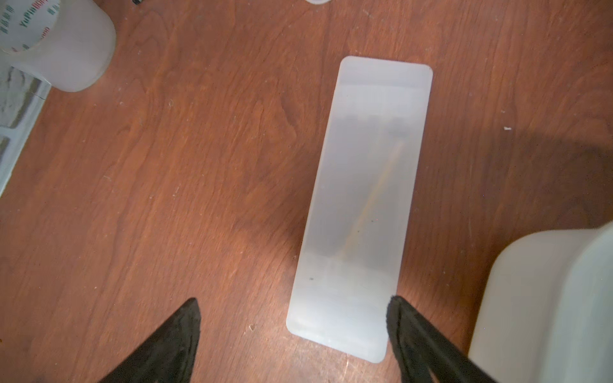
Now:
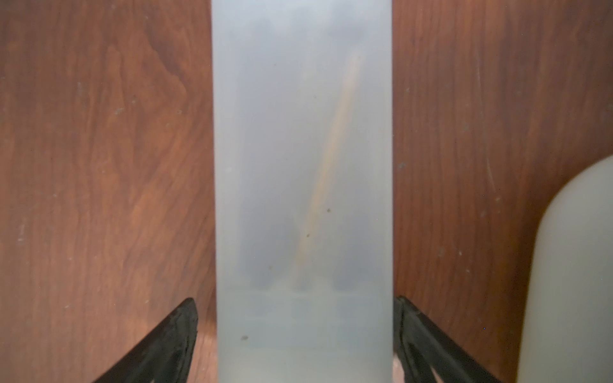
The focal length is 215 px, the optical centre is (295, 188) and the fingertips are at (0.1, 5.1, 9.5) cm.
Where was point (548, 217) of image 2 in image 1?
[499, 260]
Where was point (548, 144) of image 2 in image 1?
[508, 219]
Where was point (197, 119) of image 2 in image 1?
[298, 153]
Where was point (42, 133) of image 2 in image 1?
[205, 138]
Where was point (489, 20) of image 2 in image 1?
[481, 140]
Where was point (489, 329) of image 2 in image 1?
[456, 326]
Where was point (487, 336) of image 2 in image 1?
[453, 330]
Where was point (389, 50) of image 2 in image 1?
[419, 143]
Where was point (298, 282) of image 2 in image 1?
[347, 256]
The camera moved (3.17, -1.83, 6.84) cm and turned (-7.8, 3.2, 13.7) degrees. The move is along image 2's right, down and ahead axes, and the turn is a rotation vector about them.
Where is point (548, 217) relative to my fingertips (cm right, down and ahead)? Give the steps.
Same point in image 1: (499, 260)
Lens distortion: small
With the camera's turn undone = (499, 260) rotated by (7.8, -3.2, -13.7) degrees = (481, 181)
Shift in x = 481 − 548 = -67 px
Pixels from centre = 481 − 295 = 186 px
Depth = (focal length × move right − pixels from centre × move ahead) ÷ shift = (215 × 3.17 − 186 × 6.84) ÷ (-67) = (681.55 − 1272.24) ÷ (-67) = -590.69 ÷ (-67) = 8.8 cm
Right of the camera = (x − centre x) × depth ÷ focal length = (548 − 295) × 8.8 ÷ 215 = 10.4 cm
Down from the camera = (y − centre y) × depth ÷ focal length = (217 − 188) × 8.8 ÷ 215 = 1.2 cm
Offset = (right, down, depth) − fingertips = (10.4, 1.2, 8.8) − (0.1, 5.1, 9.5) = (10.3, -3.9, -0.7) cm
Would closing now pinch that exact spot? no
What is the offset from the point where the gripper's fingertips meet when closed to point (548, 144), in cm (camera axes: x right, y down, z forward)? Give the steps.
Same point in image 1: (508, 219)
Lens distortion: small
With the camera's turn undone = (508, 219) rotated by (7.8, -3.2, -13.7) degrees = (484, 142)
Shift in x = 484 − 548 = -64 px
Pixels from centre = 484 − 295 = 189 px
Depth = (focal length × move right − pixels from centre × move ahead) ÷ shift = (215 × 3.17 − 189 × 6.84) ÷ (-64) = (681.55 − 1292.76) ÷ (-64) = -611.21 ÷ (-64) = 9.6 cm
Right of the camera = (x − centre x) × depth ÷ focal length = (548 − 295) × 9.6 ÷ 215 = 11.3 cm
Down from the camera = (y − centre y) × depth ÷ focal length = (144 − 188) × 9.6 ÷ 215 = -2.0 cm
Offset = (right, down, depth) − fingertips = (11.3, -2.0, 9.6) − (0.1, 5.1, 9.5) = (11.2, -7.1, 0.1) cm
Would closing now pinch that exact spot? no
